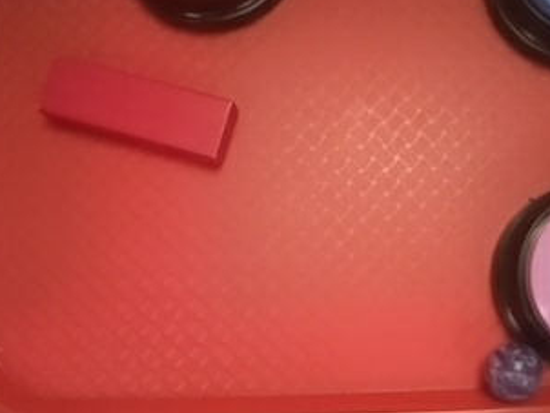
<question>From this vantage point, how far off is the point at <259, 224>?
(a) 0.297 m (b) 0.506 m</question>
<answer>a</answer>
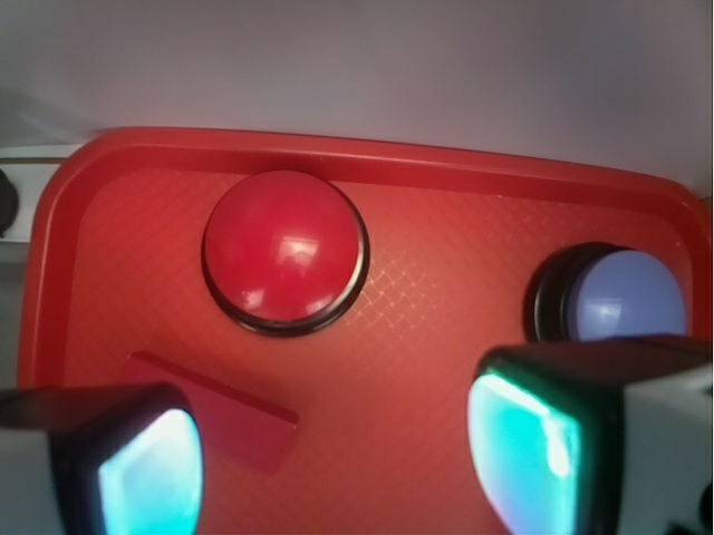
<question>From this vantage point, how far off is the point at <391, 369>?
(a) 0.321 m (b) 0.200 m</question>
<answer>b</answer>
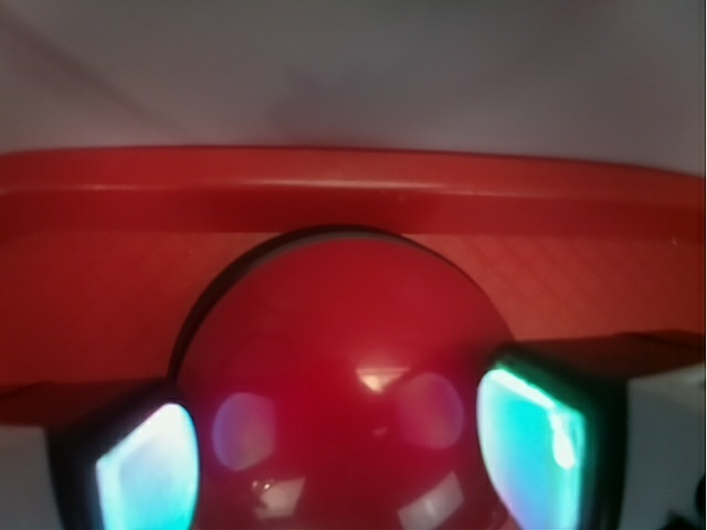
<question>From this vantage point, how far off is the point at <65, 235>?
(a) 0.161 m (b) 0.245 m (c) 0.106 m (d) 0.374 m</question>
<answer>c</answer>
